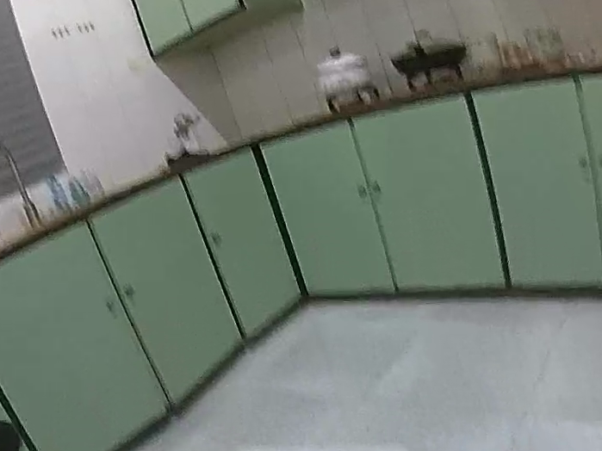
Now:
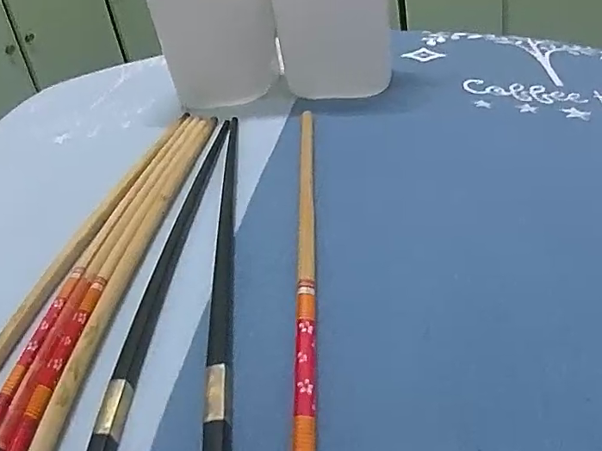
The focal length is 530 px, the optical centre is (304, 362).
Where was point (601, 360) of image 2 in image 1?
out of view
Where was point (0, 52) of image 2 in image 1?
[101, 306]
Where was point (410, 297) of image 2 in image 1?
out of view
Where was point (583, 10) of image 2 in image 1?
out of view
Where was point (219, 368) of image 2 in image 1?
out of view
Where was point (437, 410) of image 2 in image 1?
out of view
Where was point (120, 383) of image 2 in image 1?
out of view
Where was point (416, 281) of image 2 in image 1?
out of view
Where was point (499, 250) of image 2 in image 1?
out of view
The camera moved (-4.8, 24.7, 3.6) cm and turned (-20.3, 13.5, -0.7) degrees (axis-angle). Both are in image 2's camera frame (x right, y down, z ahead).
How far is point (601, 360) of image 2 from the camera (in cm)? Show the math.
Same point in image 1: out of view, so can't triangulate
Depth by eye ≈ 14.2 cm
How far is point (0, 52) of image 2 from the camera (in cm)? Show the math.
Same point in image 1: (101, 306)
Lens distortion: too large to triangulate
Depth by eye ≈ 118.5 cm
